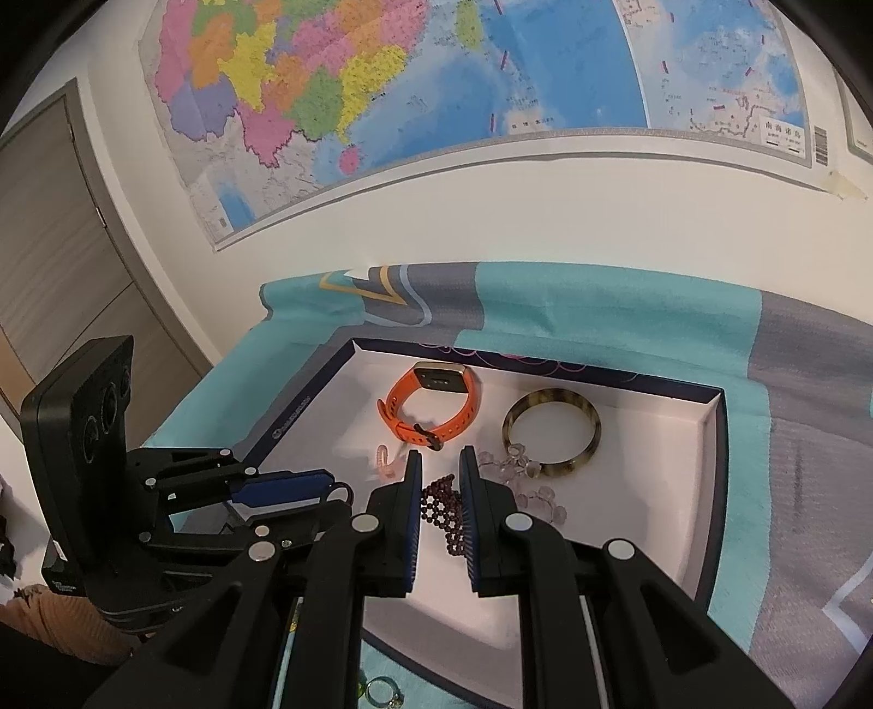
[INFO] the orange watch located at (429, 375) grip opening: 6.7 cm
